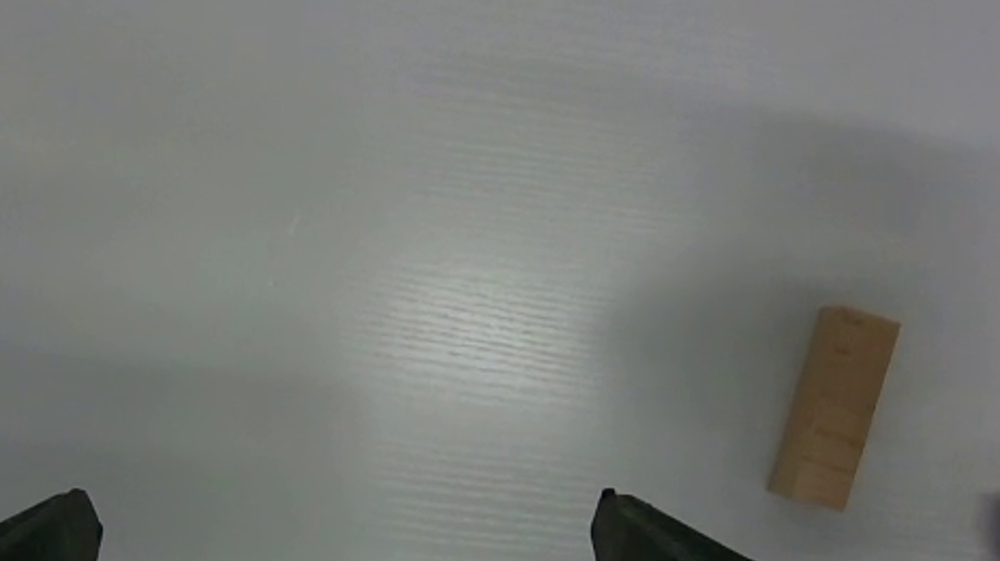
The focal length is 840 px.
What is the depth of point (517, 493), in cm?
31.5
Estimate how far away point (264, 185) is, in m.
0.290
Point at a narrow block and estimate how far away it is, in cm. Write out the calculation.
Pixel: (853, 341)
Edge pixels: (805, 500), (862, 312)
Apparent size = sqrt((862 - 805)**2 + (500 - 312)**2) = 196 px
True size ~ 7.4 cm
Depth = focal length * true size / apparent size = 840 * 7.4 / 196 = 31.7 cm
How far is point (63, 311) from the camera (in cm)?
28.7
